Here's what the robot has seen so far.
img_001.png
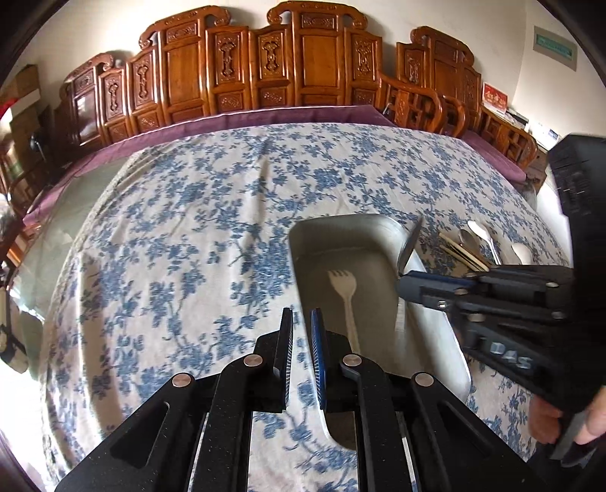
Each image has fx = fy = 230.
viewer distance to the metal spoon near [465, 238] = 28.4 cm.
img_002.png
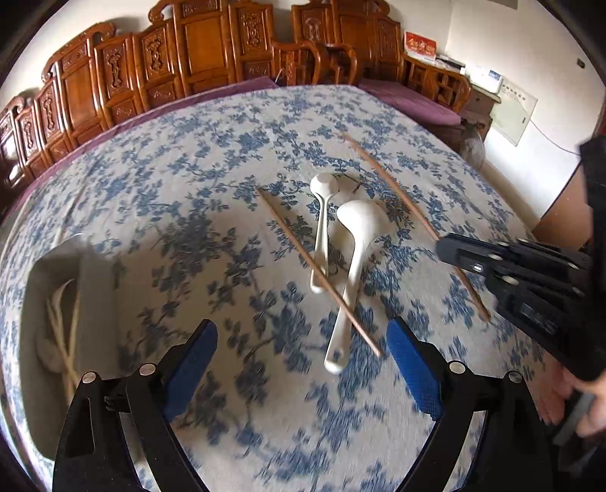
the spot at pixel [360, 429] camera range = 12.5 cm.
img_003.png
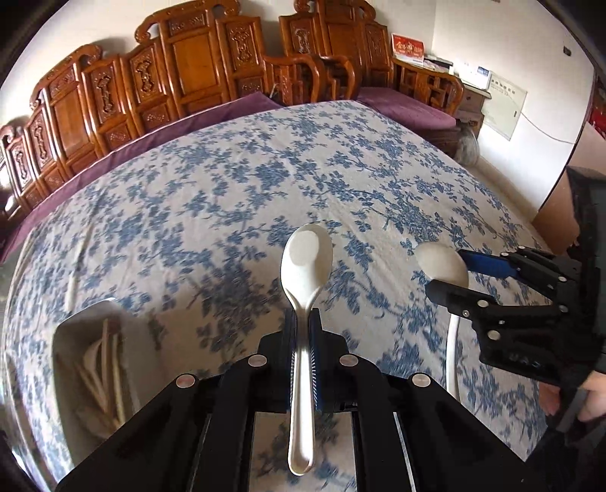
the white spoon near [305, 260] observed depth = 12.8 cm.
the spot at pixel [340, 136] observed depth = 40.0 cm.
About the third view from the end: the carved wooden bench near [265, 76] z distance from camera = 89.4 cm.
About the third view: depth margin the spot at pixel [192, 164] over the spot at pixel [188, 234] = 9.9 cm.
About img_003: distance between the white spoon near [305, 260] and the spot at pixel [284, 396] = 7.7 cm.
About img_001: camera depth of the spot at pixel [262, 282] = 24.9 cm.
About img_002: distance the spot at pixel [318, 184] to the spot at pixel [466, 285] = 18.5 cm.
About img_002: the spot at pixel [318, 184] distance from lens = 23.3 cm.
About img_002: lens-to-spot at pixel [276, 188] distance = 25.3 cm.
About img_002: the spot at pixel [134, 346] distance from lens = 14.8 cm.
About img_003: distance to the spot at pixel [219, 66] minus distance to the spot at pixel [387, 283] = 54.9 cm.
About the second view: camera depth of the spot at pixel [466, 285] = 18.9 cm.
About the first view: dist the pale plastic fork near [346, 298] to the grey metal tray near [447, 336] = 11.1 cm.
